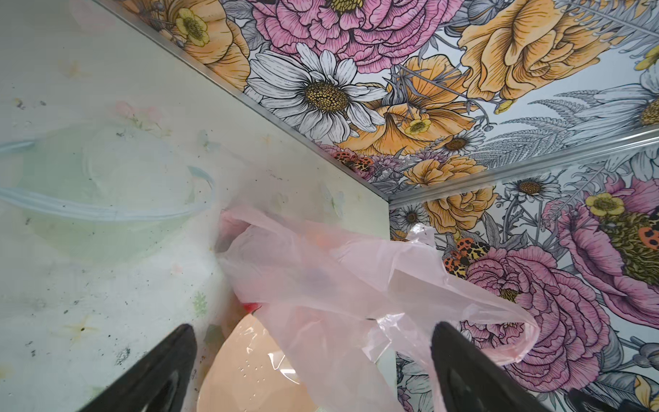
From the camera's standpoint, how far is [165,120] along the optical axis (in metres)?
0.40

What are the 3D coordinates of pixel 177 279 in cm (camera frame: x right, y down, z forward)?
(-23.9, 10.7, 37.1)

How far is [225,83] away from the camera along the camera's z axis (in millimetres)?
523

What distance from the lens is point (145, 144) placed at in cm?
37.1

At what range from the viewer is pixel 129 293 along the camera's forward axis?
0.32m

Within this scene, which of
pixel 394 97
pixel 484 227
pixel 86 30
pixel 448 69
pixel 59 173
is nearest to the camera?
pixel 59 173

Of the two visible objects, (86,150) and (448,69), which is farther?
(448,69)

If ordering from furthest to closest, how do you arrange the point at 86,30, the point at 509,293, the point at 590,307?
the point at 509,293
the point at 590,307
the point at 86,30

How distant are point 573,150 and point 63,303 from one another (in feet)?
3.60

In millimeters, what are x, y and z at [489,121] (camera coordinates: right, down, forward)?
(396, -198, 627)

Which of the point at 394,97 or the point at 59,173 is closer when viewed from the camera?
the point at 59,173

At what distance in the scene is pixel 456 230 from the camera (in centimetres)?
86.6

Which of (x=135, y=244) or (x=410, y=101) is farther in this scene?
(x=410, y=101)

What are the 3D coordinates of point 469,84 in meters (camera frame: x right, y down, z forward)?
(0.294, -0.242, 0.529)

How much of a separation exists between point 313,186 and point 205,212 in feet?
0.98

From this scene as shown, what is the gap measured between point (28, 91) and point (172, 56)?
21.4 cm

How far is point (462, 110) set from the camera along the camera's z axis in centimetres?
59.6

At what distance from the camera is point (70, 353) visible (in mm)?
272

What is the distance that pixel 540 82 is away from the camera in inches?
20.68

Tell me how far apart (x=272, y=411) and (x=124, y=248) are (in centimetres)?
35.7

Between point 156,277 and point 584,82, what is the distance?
863mm

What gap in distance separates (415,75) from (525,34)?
0.18m

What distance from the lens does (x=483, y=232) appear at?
2.658ft
